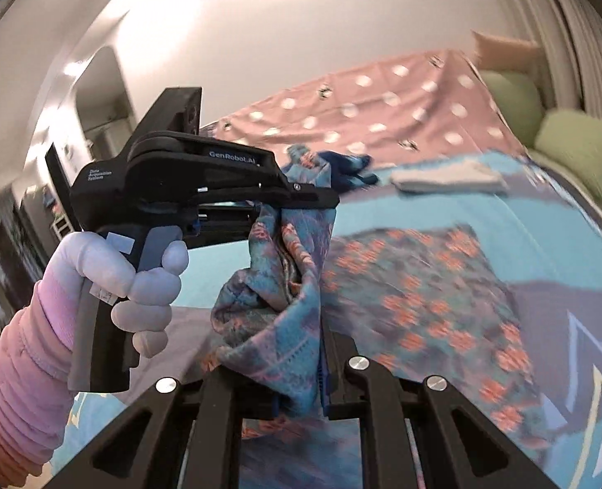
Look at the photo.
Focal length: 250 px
Input: Tell me how far into the scene the surface at [134, 261] sits, measured from the camera. Give it in cm. A rough figure will do.
Output: 11 cm.
Input: i need the depth for the surface at [289, 460]
Give it in cm. A rough figure will do.
Output: 11 cm.
Input: What's the distance to the surface at [186, 77] from the camera position? Give it in cm. A rough figure will do.
Output: 133 cm.
